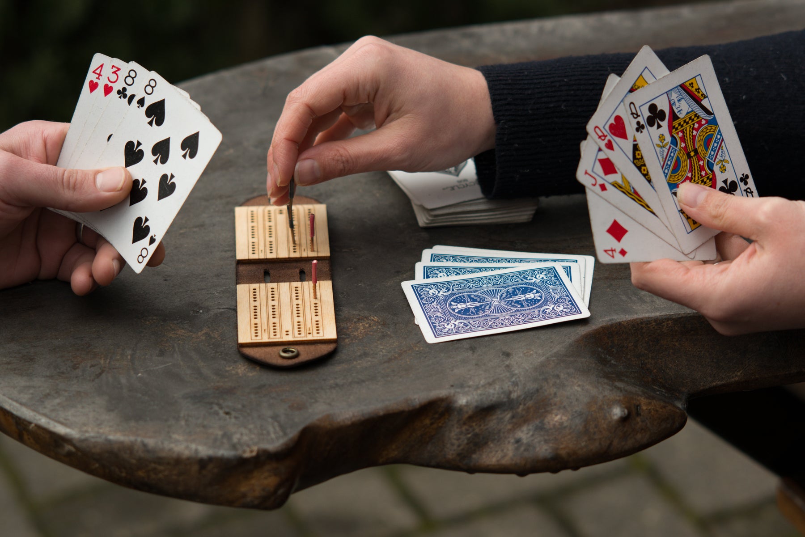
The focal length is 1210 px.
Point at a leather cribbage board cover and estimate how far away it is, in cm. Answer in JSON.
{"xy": [283, 282], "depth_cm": 60.4}
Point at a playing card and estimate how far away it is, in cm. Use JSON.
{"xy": [145, 150], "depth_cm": 58.6}
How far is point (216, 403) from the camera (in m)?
0.529
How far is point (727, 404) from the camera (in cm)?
71.7
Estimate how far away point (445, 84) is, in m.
0.636
